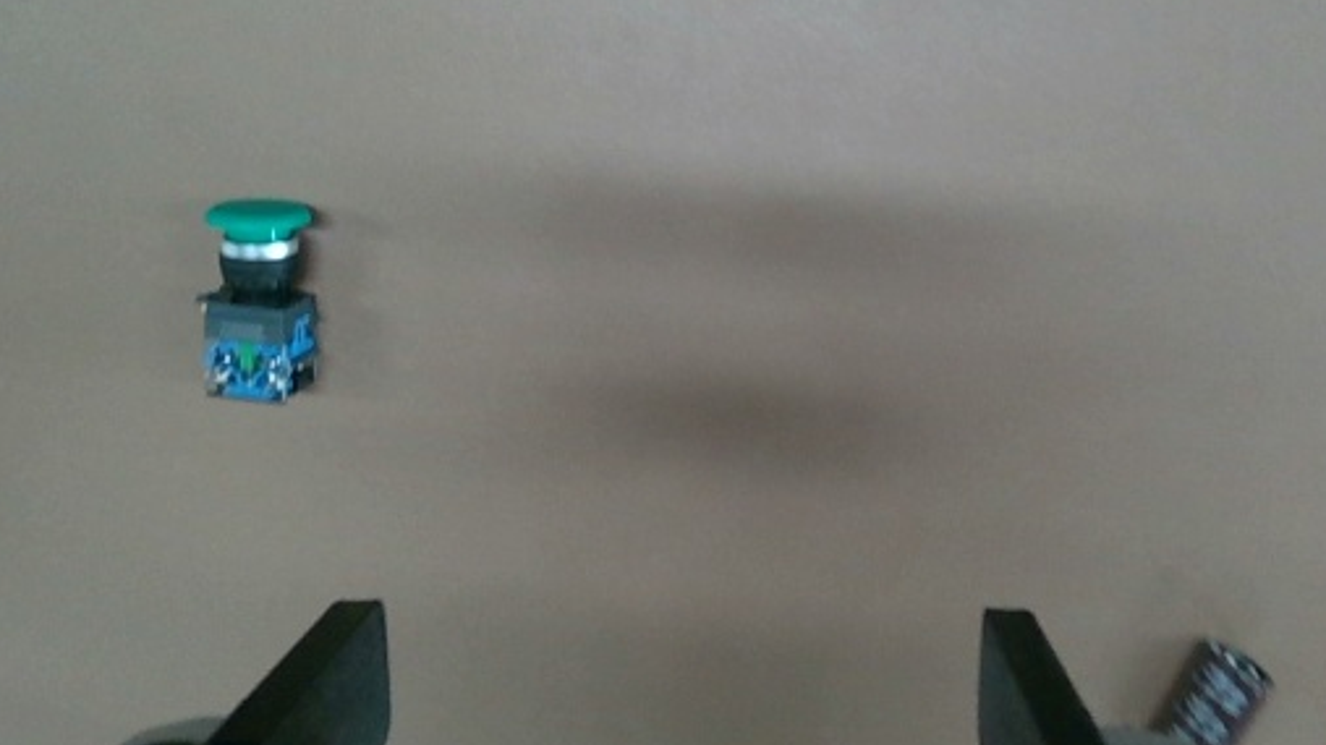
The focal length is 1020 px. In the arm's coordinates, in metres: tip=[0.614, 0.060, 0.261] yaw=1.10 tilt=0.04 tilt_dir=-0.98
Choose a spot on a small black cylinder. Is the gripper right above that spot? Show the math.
Small black cylinder: pixel (1212, 688)
Where the gripper would land: (739, 314)
Gap right in the image ~ 0.202 m
Gap up in the image ~ -0.164 m
Image right, in the arm's axes = (cos(yaw), sin(yaw)) = (cos(1.10), sin(1.10)) = (0.454, 0.891)
Image up, in the arm's axes = (-sin(yaw), cos(yaw)) = (-0.891, 0.454)
Move = gap right * image right + gap up * image up = 0.202 * (0.454, 0.891) + (-0.164) * (-0.891, 0.454) = (0.238, 0.106) m
New position = tip + move = (0.614, 0.060) + (0.238, 0.106) = (0.852, 0.166) m
Length of the move = sqrt(0.238**2 + 0.106**2) = 0.261 m
Lined up (within 0.02 m)? 0.261 >= 0.02, so no
